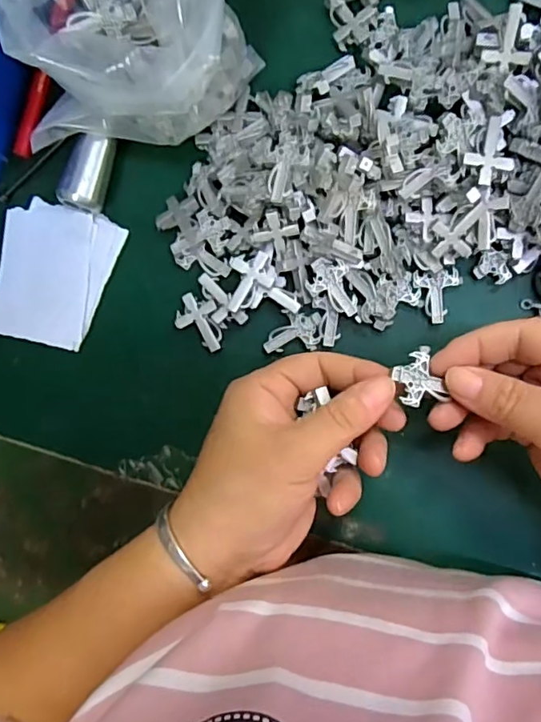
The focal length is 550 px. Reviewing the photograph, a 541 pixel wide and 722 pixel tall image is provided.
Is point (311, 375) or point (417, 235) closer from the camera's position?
point (311, 375)

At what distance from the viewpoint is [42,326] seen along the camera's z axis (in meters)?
0.320

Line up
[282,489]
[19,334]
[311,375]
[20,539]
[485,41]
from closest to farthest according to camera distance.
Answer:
[282,489]
[311,375]
[485,41]
[19,334]
[20,539]

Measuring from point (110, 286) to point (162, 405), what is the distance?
74mm

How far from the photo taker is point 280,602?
8.28 inches

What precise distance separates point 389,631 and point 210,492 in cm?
8.9

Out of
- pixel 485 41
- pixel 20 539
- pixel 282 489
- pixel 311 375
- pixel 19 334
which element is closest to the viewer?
pixel 282 489

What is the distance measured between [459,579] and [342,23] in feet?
0.973

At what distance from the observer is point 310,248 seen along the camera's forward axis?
29.2 cm

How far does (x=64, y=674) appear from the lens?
232 mm

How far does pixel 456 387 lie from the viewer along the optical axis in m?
0.238

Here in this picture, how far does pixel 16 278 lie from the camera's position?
0.323m

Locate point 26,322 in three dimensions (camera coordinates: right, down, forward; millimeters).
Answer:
(-139, -22, 321)

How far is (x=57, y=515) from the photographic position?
1.079 metres

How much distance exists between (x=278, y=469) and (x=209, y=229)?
0.144 meters

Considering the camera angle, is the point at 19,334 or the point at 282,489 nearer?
the point at 282,489

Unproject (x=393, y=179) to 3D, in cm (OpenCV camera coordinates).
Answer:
(6.5, -9.6, 28.8)

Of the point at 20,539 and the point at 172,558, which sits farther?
the point at 20,539

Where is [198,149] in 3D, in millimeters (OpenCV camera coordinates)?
(-40, -118, 310)

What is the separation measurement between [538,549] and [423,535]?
0.063 meters

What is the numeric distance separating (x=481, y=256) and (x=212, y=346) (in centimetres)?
15.6

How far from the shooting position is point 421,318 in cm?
30.1

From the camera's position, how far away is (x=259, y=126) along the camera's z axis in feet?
0.967
